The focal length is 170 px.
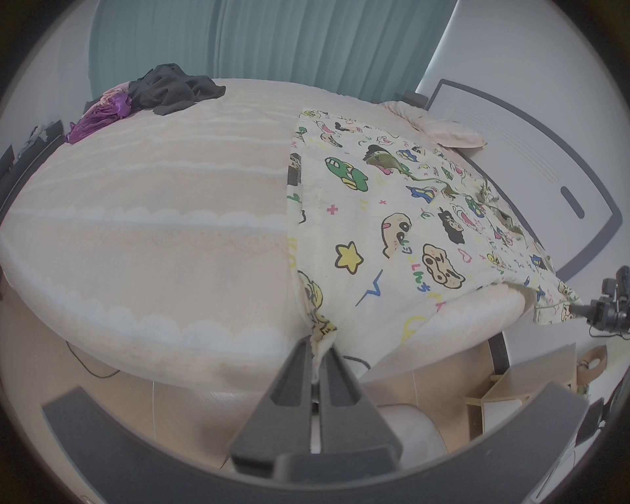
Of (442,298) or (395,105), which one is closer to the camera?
(442,298)

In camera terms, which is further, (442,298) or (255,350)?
(442,298)

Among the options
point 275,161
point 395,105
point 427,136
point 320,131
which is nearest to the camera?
point 275,161

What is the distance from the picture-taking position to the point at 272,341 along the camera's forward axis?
3.19 inches

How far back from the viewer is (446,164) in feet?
1.143

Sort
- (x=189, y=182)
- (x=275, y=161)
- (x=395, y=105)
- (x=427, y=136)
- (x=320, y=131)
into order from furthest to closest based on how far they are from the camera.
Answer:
(x=395, y=105) → (x=427, y=136) → (x=320, y=131) → (x=275, y=161) → (x=189, y=182)

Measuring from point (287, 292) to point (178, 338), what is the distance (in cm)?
6.7

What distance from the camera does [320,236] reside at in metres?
0.111

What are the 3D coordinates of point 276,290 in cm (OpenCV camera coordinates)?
(-2.1, 2.2, 9.3)

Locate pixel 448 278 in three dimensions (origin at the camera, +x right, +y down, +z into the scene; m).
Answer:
(0.112, 0.022, 0.118)

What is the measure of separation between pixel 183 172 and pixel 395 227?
203 mm

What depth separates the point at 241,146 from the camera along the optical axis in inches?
7.07

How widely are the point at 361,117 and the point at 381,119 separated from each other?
0.181 metres

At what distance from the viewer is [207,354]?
0.073 meters

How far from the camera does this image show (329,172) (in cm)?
15.2

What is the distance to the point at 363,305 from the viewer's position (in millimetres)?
95

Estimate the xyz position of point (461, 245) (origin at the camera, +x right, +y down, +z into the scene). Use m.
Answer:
(0.163, -0.007, 0.152)

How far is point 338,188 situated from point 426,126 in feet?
3.010

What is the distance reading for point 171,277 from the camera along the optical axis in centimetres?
8.0

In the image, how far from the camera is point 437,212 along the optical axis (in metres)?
0.174

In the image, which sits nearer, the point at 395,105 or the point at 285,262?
the point at 285,262

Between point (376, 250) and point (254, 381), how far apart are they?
0.116m

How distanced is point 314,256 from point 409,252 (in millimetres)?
79
